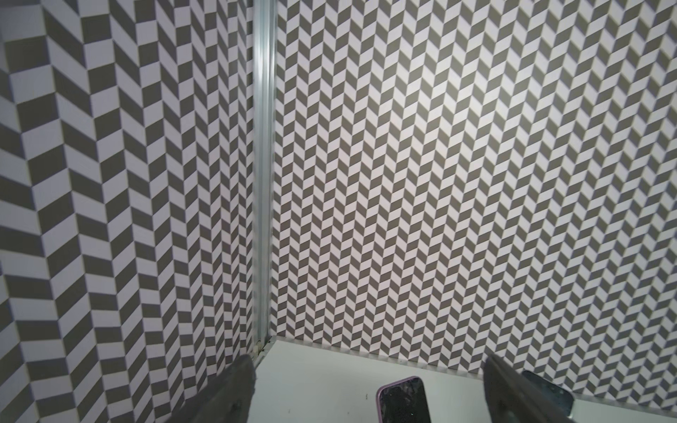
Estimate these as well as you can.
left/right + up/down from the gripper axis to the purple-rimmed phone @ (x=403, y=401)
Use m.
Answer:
0.056 to the right / 0.234 down
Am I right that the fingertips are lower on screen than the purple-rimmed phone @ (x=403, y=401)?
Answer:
no
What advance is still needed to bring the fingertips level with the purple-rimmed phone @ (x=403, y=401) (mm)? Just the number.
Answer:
112
